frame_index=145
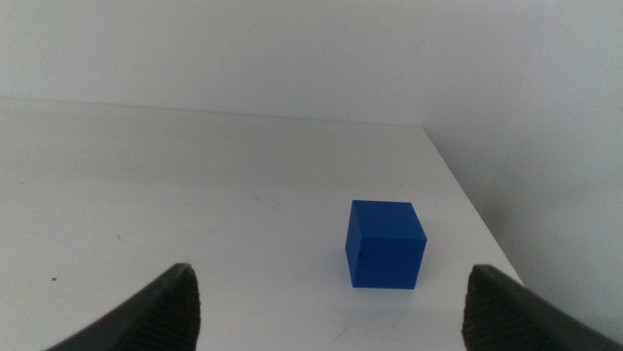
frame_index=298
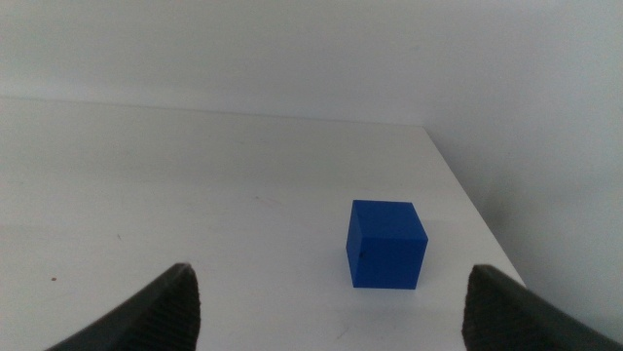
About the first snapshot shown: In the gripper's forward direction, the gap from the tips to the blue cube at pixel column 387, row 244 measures 7.4 in.
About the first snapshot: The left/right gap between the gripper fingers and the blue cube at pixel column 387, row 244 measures 2.0 in right.
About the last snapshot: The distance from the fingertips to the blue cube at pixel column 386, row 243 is 8.3 in.
